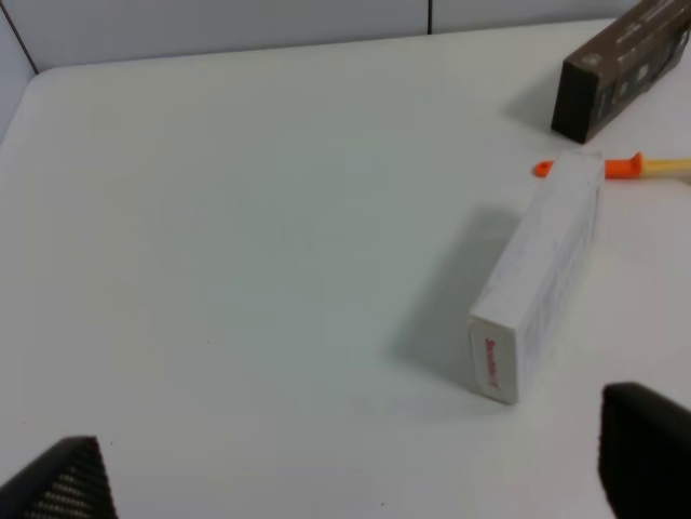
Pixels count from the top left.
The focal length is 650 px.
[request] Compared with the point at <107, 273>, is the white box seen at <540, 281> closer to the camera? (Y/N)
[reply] Y
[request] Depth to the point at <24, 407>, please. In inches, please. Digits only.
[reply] 17
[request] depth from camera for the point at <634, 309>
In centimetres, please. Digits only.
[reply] 43
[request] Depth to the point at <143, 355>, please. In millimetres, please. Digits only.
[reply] 452
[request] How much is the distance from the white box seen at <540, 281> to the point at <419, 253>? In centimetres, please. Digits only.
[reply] 14
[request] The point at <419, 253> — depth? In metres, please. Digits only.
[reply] 0.49
